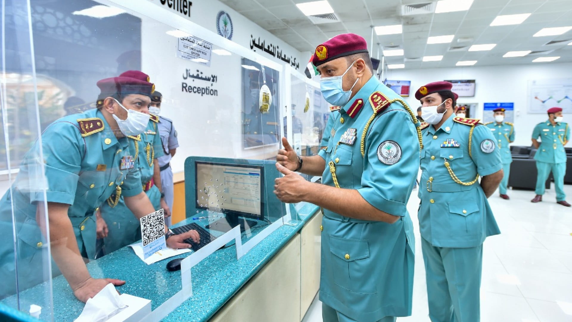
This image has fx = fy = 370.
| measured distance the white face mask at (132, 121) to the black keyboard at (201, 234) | 2.4 ft. |
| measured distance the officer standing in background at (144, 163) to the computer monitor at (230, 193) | 1.6 ft. |
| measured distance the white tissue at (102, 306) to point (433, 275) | 6.8 ft. |
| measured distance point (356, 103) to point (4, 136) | 4.2 ft. |
